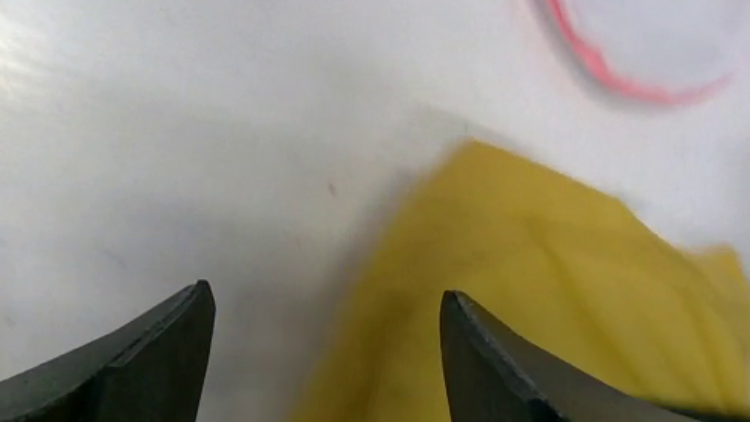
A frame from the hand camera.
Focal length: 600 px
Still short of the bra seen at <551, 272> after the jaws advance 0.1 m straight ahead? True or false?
false
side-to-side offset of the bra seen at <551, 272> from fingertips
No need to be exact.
9 cm right, roughly.
